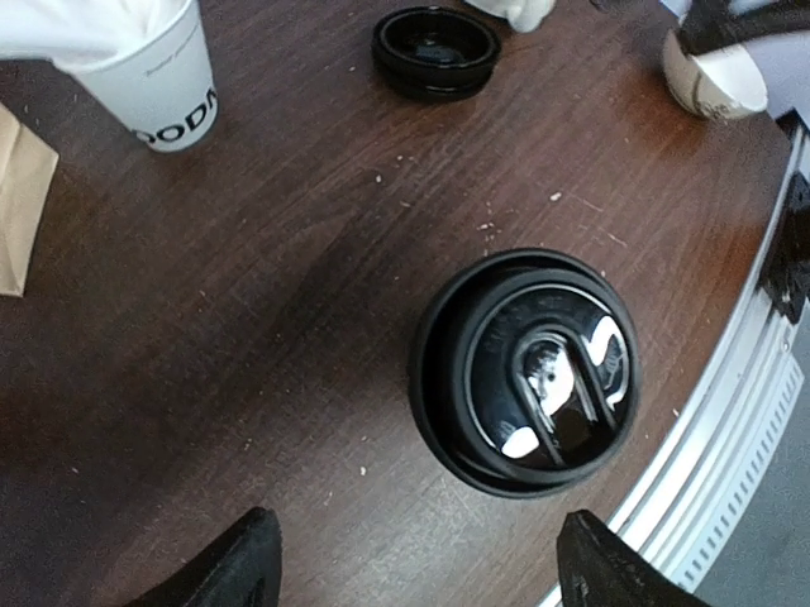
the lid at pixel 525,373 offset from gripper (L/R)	Right: 3.2 centimetres
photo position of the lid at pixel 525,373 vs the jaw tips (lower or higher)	Higher
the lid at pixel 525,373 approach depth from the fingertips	4.6 centimetres
